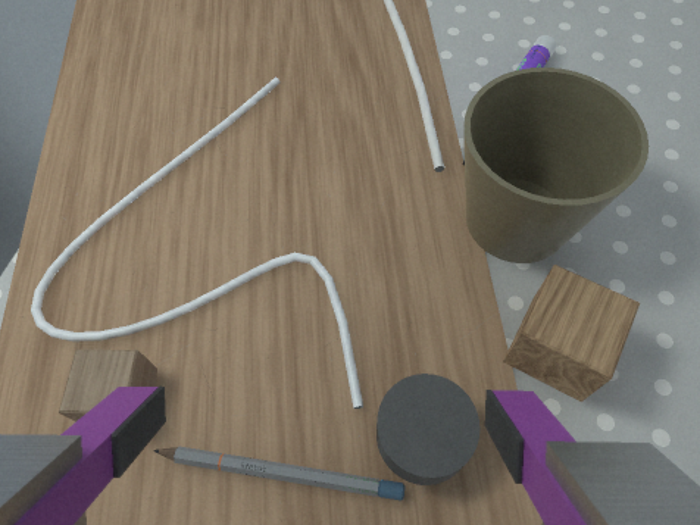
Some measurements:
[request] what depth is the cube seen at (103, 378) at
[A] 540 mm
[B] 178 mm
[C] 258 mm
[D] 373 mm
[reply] [C] 258 mm
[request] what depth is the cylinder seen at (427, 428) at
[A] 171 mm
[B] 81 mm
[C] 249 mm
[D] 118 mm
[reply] [C] 249 mm
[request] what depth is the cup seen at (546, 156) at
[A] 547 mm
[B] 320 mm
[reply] [B] 320 mm
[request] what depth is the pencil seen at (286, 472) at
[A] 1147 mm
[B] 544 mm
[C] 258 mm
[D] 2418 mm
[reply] [C] 258 mm
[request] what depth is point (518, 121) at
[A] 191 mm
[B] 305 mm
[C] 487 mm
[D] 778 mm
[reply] [B] 305 mm
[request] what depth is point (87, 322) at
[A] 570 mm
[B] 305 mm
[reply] [B] 305 mm
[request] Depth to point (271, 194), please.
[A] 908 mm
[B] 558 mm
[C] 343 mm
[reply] [C] 343 mm
